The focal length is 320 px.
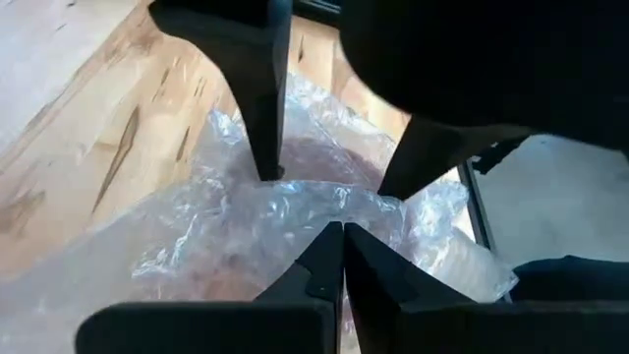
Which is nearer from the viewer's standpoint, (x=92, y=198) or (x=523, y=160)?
(x=92, y=198)

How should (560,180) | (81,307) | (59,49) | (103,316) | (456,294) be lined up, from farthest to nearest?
1. (560,180)
2. (59,49)
3. (81,307)
4. (456,294)
5. (103,316)

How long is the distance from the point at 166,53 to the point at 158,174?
10.5 cm

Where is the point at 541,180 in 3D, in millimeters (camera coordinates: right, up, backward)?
(896, -2, -1260)

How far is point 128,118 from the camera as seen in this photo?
197 mm

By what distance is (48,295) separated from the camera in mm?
141

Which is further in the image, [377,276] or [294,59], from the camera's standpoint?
[294,59]

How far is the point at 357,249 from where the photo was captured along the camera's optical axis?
84 millimetres

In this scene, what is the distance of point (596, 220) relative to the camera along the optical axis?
1.211 metres

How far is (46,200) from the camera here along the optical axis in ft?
0.528

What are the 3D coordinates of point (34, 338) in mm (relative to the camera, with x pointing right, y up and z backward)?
(-118, -67, -132)

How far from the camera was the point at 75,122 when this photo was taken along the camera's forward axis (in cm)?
18.6

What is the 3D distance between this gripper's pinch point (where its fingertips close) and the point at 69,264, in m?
0.135

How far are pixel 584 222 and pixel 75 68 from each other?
1.549 meters

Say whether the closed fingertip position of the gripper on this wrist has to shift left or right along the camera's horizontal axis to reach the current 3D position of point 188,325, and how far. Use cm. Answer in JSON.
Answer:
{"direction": "left", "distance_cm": 2.4}

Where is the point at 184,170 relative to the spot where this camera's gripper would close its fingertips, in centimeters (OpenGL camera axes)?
(-8.9, 2.5, -7.9)

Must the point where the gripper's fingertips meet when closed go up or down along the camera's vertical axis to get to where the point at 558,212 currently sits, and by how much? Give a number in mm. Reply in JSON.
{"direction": "down", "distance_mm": 105}

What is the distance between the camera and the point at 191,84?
224 millimetres

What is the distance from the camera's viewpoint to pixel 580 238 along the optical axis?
45.04 inches

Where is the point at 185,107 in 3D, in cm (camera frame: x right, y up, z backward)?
(-8.8, 4.8, -21.2)

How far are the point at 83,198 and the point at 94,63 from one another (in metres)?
0.103

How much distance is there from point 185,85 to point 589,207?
1562 millimetres

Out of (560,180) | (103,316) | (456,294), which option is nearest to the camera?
(103,316)

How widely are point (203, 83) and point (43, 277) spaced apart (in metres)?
0.148

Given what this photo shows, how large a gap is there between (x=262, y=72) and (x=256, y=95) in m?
0.011

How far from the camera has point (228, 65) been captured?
9.0 cm
